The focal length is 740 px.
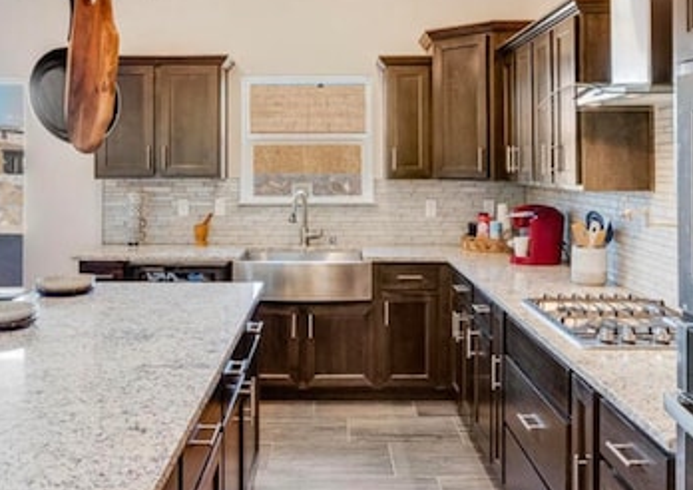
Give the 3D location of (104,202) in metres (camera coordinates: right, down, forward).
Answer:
(-1.68, -0.30, 5.09)

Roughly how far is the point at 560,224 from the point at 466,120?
2.80 ft

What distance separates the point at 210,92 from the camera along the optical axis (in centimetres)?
470

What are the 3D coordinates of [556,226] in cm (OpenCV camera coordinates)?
(117, -11, 422)

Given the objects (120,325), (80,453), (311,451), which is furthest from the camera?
(311,451)

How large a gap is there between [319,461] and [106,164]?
2.33m

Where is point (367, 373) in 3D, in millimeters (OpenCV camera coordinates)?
(120, 765, 4581)

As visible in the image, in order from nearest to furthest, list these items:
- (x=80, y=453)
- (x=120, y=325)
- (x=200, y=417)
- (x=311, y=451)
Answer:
(x=80, y=453) → (x=200, y=417) → (x=120, y=325) → (x=311, y=451)

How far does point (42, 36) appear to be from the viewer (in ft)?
16.4

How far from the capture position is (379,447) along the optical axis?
3.94m

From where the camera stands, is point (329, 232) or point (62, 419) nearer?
point (62, 419)

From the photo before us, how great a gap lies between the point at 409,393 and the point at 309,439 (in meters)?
0.84

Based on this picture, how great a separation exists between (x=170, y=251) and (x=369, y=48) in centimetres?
192

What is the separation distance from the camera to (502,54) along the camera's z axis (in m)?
4.38

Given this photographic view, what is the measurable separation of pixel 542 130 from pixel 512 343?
123 centimetres

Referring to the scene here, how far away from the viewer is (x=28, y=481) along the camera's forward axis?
1.20m

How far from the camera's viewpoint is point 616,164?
322 cm

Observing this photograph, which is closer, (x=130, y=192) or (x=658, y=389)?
(x=658, y=389)

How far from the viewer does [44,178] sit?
200 inches

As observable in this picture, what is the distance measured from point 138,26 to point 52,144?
3.32ft

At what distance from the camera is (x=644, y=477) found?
1.74 meters

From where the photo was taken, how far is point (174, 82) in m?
4.70

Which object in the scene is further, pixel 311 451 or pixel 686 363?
pixel 311 451
